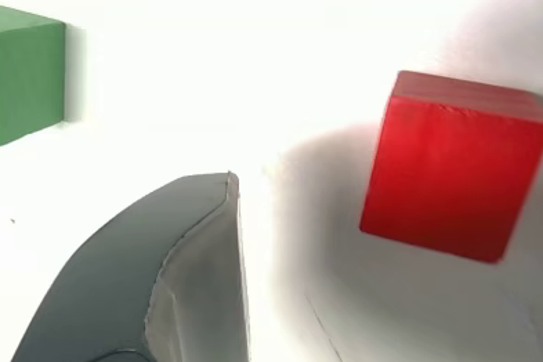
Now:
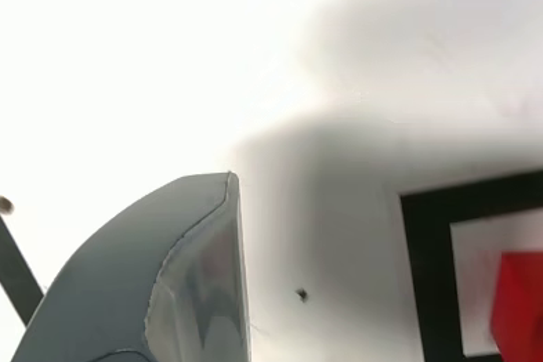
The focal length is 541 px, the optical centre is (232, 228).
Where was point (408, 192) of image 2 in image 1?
out of view
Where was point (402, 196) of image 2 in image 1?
out of view
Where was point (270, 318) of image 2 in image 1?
out of view
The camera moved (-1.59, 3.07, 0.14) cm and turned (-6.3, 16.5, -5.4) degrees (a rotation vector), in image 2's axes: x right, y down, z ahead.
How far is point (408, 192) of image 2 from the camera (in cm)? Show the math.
Same point in image 1: out of view, so can't triangulate
Estimated depth ≈ 21.3 cm
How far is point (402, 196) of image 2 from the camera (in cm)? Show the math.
Same point in image 1: out of view, so can't triangulate
Estimated depth ≈ 21.5 cm
